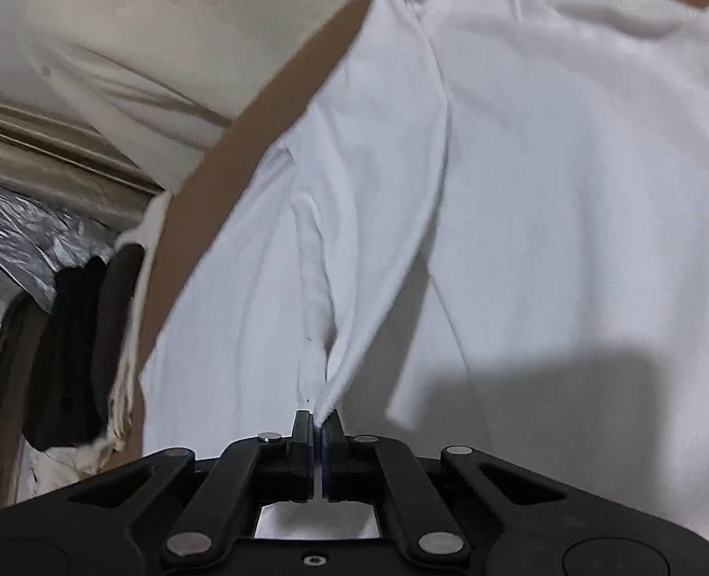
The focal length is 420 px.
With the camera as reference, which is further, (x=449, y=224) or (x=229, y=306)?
(x=229, y=306)

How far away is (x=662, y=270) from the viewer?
0.12 metres

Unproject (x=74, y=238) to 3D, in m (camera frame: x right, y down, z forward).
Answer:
(-0.876, -0.177, 1.151)

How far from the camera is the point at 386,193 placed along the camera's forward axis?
233mm

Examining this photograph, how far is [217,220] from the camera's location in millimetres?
496

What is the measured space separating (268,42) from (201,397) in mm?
606

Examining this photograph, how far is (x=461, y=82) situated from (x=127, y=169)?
1307 millimetres

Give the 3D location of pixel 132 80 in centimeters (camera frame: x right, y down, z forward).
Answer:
(-42.8, -42.9, 70.5)

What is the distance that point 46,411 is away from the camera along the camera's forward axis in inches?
21.94

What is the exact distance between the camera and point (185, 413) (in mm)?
368

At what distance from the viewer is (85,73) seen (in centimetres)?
69.6

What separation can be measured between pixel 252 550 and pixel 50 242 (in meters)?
1.43

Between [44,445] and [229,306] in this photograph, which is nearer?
[229,306]

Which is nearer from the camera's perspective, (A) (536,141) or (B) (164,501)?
(B) (164,501)

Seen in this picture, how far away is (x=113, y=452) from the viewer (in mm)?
548

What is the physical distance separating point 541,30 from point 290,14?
568 millimetres

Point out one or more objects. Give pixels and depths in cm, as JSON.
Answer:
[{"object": "brown table", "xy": [257, 115], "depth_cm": 54.6}, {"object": "cream curtain", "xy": [136, 29], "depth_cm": 60.8}]

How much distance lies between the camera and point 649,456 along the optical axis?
0.10 metres
